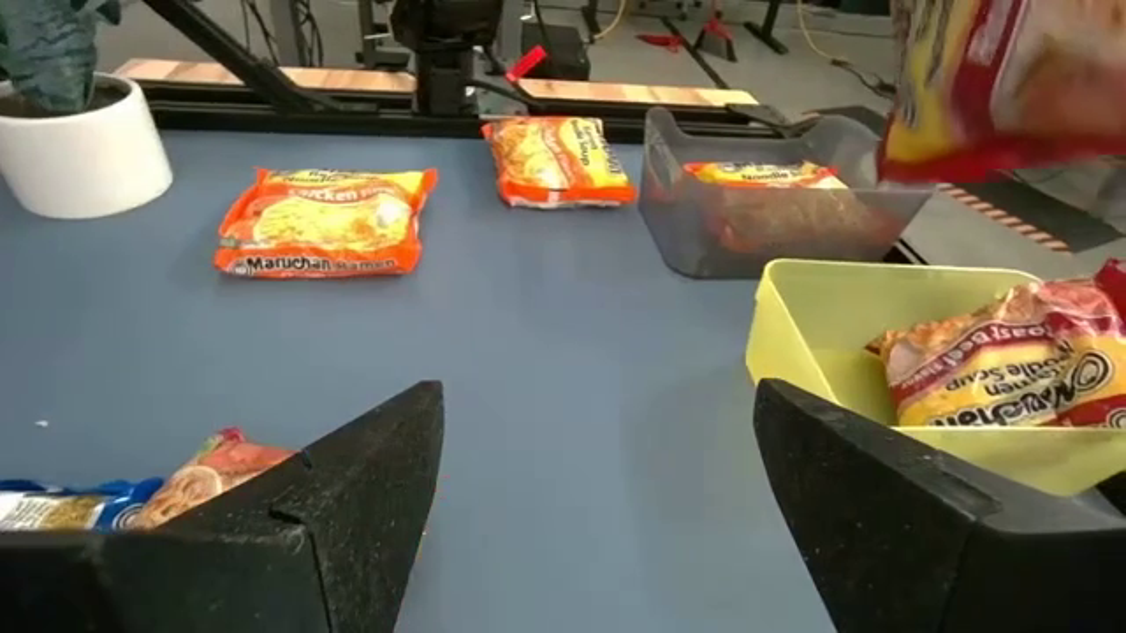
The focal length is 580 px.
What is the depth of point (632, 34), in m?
4.054
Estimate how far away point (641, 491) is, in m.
0.287
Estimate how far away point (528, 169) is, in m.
0.470
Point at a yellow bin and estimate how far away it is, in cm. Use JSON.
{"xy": [831, 301], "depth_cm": 34.6}
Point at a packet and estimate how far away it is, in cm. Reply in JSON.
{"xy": [322, 222], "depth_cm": 37.6}
